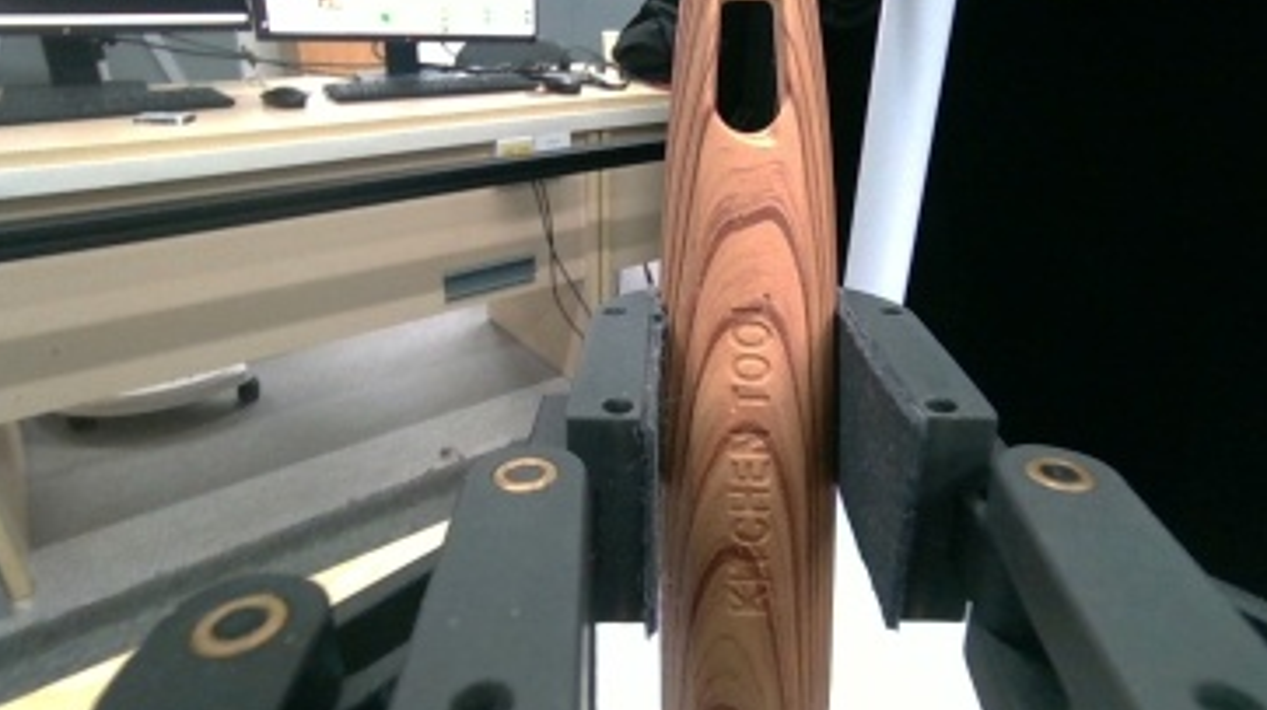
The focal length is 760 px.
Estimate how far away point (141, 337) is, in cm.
124.0
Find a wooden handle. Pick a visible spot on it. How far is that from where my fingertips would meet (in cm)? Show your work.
Where the fingertips would meet: at (730, 362), depth ≈ 11.4 cm
Wooden handle: at (750, 281), depth ≈ 10.4 cm
Forward = object depth − fingertip depth = 10.4 − 11.4 = -1.0 cm
Right of the fingertips ≈ 0.2 cm
Down from the fingertips ≈ -1.2 cm
Distance = √(forward² + right² + down²) = √((-1.0)² + 0.2² + (-1.2)²) = 1.6 cm
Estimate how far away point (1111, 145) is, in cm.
103.8
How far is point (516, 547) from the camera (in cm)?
6.3
